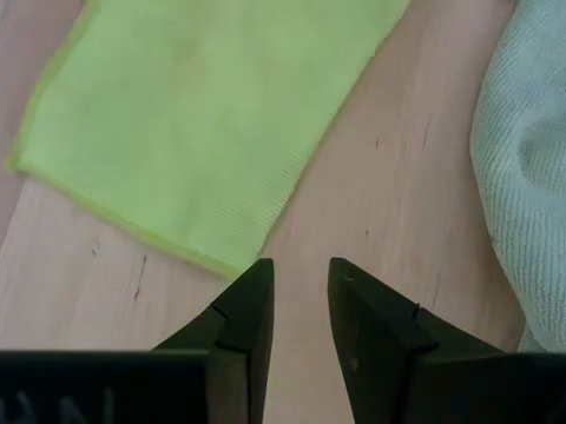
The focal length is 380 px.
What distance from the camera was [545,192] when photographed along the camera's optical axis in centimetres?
17.1

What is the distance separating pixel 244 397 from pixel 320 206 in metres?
0.14

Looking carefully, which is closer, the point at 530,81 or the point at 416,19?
the point at 530,81

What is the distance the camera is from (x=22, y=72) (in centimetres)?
20.6

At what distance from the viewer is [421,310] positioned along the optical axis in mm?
76

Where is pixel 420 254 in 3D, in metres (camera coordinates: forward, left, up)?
(0.189, -0.067, -0.021)

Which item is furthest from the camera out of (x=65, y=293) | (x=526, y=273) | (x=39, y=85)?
(x=39, y=85)

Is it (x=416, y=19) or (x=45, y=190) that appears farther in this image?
(x=416, y=19)

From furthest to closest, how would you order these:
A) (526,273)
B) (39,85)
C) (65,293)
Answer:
(39,85) > (65,293) > (526,273)

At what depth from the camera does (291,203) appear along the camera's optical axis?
0.19 meters

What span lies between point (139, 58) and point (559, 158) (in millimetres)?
216

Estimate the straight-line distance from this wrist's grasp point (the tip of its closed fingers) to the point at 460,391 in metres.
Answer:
0.06

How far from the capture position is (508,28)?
0.674 feet

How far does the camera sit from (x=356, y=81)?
0.21m

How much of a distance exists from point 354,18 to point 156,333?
0.20 meters

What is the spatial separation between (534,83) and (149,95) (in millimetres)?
197

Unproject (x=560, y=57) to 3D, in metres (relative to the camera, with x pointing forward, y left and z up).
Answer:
(0.200, -0.141, 0.079)

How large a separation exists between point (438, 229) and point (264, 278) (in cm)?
12.9

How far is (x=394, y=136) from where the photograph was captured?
202mm

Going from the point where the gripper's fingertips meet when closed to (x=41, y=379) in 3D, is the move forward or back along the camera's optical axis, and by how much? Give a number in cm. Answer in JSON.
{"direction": "back", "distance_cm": 7.6}

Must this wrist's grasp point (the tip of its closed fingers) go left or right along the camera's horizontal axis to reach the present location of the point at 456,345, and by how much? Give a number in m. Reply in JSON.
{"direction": "right", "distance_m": 0.023}

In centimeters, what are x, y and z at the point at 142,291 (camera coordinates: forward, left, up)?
(18.2, 6.9, -3.9)

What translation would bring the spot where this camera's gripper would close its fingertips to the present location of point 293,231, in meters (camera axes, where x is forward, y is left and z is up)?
(0.081, 0.000, 0.011)

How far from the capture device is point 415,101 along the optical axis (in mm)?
206

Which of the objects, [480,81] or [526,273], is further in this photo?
[480,81]

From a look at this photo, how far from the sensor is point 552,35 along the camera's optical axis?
202mm

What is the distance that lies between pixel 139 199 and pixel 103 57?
87mm
